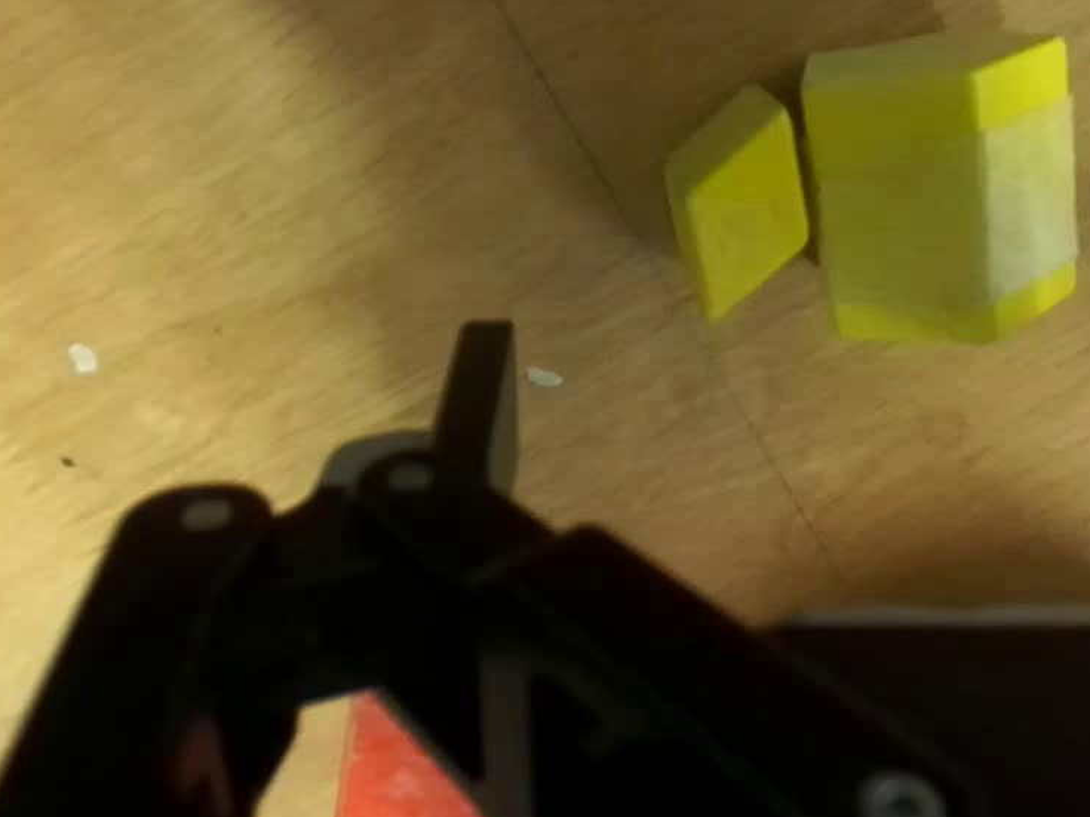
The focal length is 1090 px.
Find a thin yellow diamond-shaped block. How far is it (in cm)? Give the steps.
Location: (748, 212)
Endpoints: (720, 107), (753, 292)
Apparent size = sqrt((753 - 720)^2 + (292 - 107)^2) = 188 px
Physical size ≈ 3.0 cm
Distance from the camera = focal length * physical size / apparent size = 1090 * 3.0 / 188 = 17.4 cm
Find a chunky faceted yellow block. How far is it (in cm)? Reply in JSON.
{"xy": [936, 190], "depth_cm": 15.6}
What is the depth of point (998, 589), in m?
0.21
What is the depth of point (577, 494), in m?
0.20
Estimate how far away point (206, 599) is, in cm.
9.2
